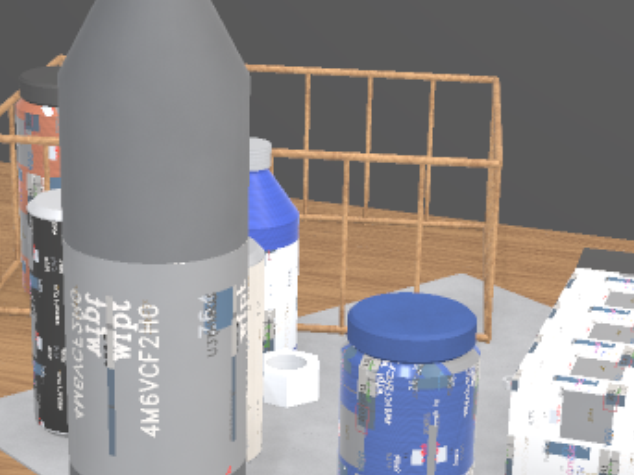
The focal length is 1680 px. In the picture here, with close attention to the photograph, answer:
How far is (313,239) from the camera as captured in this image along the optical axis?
1.309m

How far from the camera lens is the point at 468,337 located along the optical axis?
31.99 inches

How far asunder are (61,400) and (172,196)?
0.740 feet

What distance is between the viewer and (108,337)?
78.2cm

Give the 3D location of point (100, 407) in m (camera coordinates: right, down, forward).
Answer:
(-0.102, 0.080, 0.796)

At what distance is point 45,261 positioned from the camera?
3.013 ft

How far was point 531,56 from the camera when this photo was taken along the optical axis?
4.558 feet

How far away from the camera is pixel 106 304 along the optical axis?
2.551 ft

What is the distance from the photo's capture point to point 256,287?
89.0cm

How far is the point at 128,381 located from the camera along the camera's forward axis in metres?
0.786

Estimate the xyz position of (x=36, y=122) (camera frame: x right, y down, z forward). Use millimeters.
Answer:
(-183, -74, 1110)

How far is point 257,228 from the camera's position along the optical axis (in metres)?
1.002

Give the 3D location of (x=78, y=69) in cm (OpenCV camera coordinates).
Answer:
(-10.6, -7.5, 75.8)
